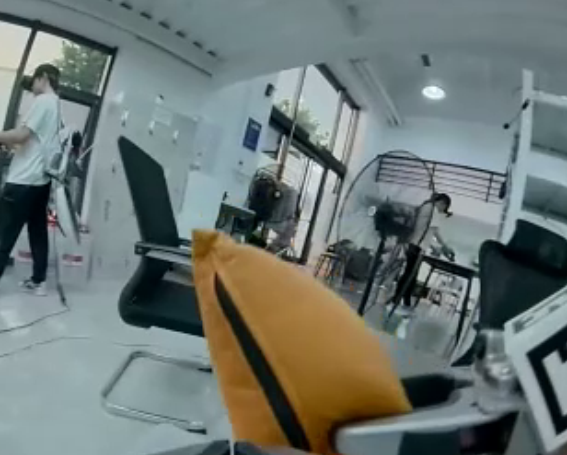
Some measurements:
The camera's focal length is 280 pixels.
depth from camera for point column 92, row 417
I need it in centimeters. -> Close to 69.4 centimeters.
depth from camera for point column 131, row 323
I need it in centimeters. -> Close to 77.6 centimeters.
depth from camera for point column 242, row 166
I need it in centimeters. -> Close to 450.4 centimeters.
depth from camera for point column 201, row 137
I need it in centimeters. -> Close to 333.4 centimeters.
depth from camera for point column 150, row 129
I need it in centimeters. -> Close to 275.9 centimeters.
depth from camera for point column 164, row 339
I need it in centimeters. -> Close to 153.2 centimeters.
